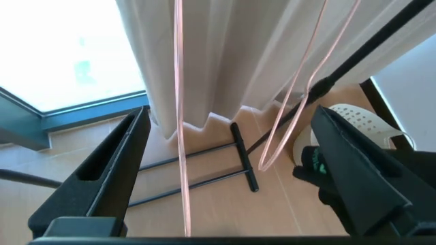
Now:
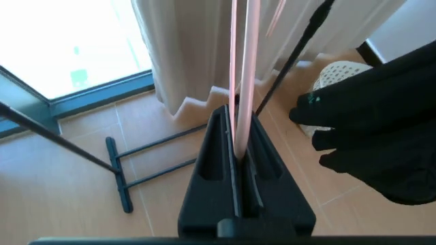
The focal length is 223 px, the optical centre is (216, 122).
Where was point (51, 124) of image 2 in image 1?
[40, 137]
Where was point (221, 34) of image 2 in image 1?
[222, 69]
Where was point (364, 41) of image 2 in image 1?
[369, 79]
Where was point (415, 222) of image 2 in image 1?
out of view
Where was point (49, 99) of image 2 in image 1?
[41, 111]
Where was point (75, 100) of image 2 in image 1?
[69, 114]
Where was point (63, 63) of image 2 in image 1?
[58, 80]
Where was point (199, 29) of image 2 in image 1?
[199, 68]
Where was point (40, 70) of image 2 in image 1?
[33, 86]
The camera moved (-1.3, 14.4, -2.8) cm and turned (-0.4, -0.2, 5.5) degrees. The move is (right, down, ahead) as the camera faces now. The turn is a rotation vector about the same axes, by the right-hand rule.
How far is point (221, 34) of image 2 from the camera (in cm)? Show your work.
In image 1: (222, 69)
Lens distortion: small
With the camera's turn undone = (222, 69) rotated by (0.4, 0.2, -5.5) degrees = (218, 67)
Shift in y = 67 − 34 = 33 px
Pixels from centre = 67 − 122 = -55 px
Depth = (focal length × move down − pixels from centre × move ahead) / shift = (223 × 14.4 − (-55) × (-2.8)) / 33 = (3211.2 − 154) / 33 = 3057.2 / 33 = 92.6 cm
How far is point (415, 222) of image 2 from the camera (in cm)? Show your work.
In image 1: out of view, so can't triangulate
Depth by eye ≈ 111.9 cm
